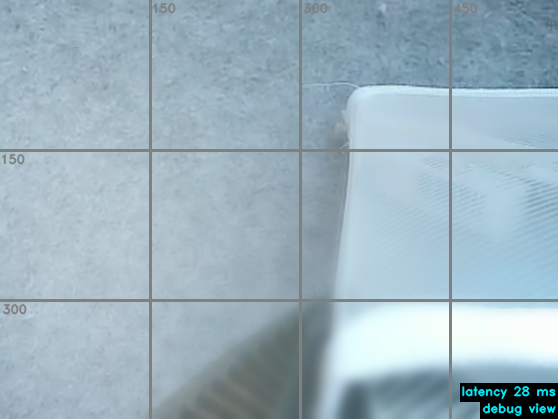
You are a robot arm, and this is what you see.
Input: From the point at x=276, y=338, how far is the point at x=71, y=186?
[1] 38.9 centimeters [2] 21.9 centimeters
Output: 2
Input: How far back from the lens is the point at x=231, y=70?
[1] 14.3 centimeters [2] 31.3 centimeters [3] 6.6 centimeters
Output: 2
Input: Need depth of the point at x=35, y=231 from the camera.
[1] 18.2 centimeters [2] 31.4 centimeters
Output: 2
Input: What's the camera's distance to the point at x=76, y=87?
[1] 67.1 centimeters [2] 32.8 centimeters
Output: 2
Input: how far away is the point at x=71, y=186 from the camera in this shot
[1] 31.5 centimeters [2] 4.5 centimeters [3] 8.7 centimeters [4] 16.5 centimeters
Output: 1
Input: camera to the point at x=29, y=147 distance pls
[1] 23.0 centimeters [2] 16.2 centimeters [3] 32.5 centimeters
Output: 3
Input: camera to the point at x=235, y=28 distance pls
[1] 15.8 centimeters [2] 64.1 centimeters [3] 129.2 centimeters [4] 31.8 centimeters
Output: 4
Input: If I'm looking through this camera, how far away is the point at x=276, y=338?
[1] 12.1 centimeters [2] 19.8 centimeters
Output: 1
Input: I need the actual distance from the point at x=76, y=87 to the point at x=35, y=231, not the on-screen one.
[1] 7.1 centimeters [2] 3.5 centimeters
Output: 1
